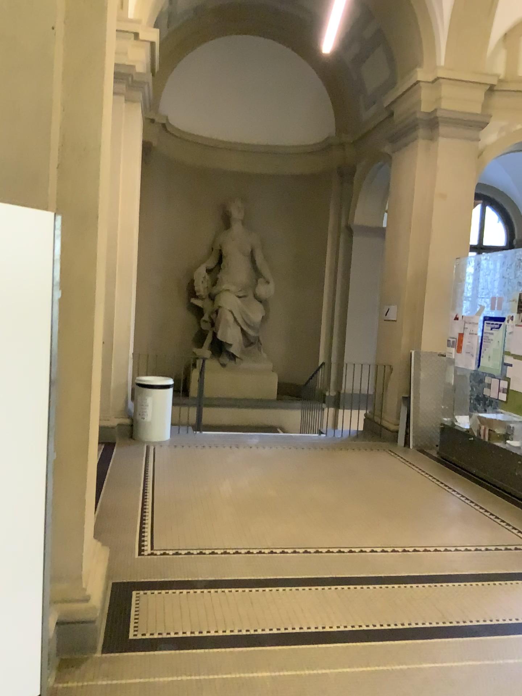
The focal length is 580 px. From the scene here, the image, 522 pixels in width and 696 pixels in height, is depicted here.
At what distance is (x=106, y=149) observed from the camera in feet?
9.12

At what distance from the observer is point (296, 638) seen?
9.53 ft

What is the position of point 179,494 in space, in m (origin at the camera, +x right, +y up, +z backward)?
(-0.69, -1.32, -4.95)

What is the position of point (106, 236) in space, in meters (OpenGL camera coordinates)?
(-0.79, 0.54, -2.99)

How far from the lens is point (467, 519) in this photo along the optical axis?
474 cm

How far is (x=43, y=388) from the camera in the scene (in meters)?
2.05

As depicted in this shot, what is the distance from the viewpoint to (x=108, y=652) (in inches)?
106

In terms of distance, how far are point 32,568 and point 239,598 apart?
4.95 feet

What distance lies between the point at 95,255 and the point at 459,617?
108 inches

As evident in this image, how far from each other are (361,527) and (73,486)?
8.04ft

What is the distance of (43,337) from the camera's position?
2.06 metres

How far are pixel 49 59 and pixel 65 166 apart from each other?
0.42 m

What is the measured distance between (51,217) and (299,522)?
10.5ft

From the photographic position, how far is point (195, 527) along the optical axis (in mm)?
4254

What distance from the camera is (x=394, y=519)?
4629 millimetres

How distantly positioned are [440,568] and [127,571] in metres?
2.01

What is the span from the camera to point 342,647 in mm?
2863

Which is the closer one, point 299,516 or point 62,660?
point 62,660

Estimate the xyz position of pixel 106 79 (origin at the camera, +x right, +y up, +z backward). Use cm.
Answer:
(-71, 120, -267)
